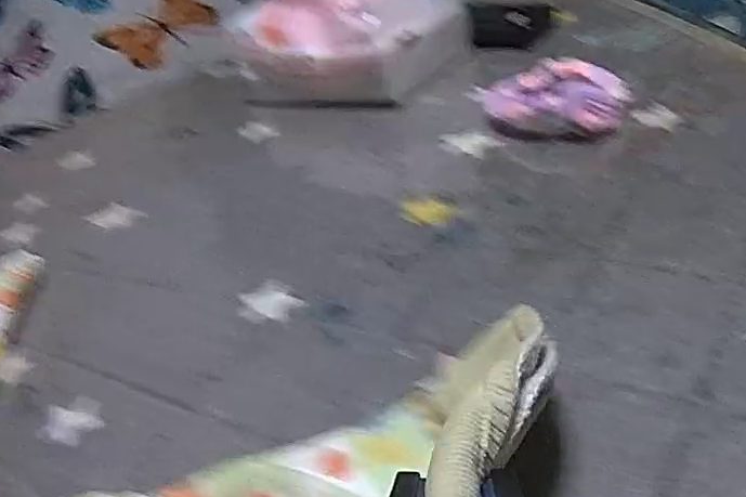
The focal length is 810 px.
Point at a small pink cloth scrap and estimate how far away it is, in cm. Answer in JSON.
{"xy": [561, 96], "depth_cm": 35.2}
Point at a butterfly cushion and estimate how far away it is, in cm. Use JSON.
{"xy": [122, 14], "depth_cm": 143.4}
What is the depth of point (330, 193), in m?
0.36
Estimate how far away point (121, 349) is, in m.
0.30
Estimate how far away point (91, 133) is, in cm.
53.4
